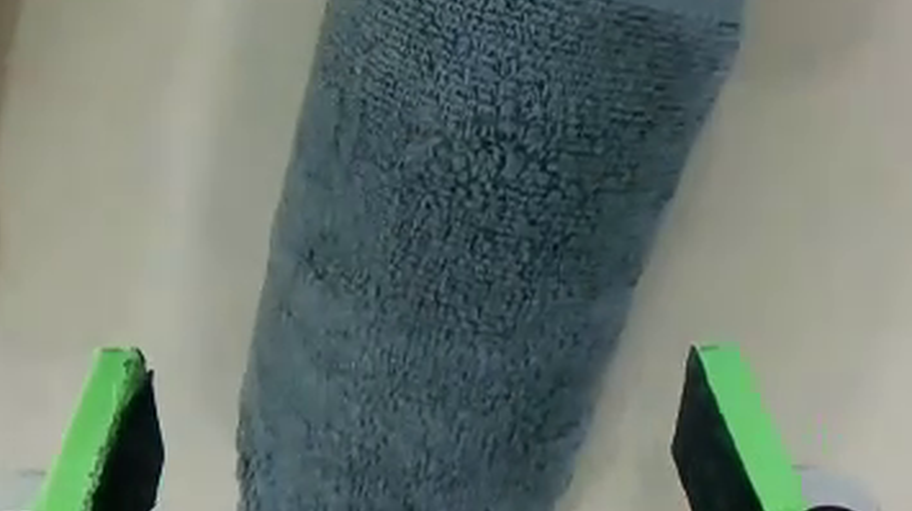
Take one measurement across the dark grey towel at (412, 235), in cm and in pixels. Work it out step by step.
Real size: about 7.1 cm
Edges: (281, 205), (634, 288)
Size in pixels = sqrt((634 - 281)^2 + (288 - 205)^2) = 363 px
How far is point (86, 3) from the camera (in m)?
0.25
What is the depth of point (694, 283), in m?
0.23
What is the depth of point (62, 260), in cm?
26.6
